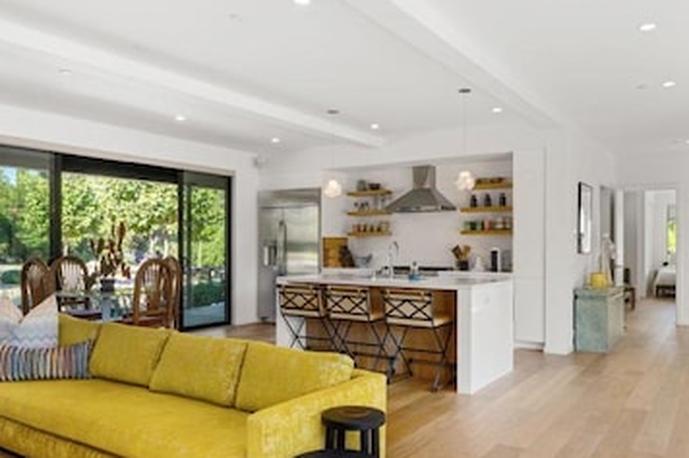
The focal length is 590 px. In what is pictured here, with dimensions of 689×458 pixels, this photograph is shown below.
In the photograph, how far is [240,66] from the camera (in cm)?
505

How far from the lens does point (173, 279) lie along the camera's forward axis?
20.0ft

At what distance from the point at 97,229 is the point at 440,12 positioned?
5449 mm

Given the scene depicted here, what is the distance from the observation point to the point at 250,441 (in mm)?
2323

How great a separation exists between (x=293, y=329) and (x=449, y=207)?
7.96ft

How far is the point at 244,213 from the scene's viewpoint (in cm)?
926

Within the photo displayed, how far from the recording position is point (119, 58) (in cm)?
484

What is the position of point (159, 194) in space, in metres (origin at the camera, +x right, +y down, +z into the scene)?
(-2.57, -0.47, 8.31)

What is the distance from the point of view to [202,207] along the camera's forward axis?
8.85 metres

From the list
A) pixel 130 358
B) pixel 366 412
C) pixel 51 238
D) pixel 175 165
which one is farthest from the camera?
pixel 175 165

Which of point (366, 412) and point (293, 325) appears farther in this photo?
point (293, 325)

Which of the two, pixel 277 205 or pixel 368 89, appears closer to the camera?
pixel 368 89

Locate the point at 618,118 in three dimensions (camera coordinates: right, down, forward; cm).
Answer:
(320, -128, 678)

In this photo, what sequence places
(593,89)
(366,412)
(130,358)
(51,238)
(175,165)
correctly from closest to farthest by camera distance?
(366,412) < (130,358) < (593,89) < (51,238) < (175,165)

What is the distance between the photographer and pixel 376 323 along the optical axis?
18.9ft

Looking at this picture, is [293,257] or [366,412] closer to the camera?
[366,412]

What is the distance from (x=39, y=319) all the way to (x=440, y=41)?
3.28m

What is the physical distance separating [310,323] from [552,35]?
3.69 m

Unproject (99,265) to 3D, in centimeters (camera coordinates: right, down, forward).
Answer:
(-304, 47, 740)

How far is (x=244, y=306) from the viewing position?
9.22m

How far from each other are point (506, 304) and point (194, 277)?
484cm

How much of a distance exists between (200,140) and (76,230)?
2105 mm

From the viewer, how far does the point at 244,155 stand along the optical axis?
30.5ft
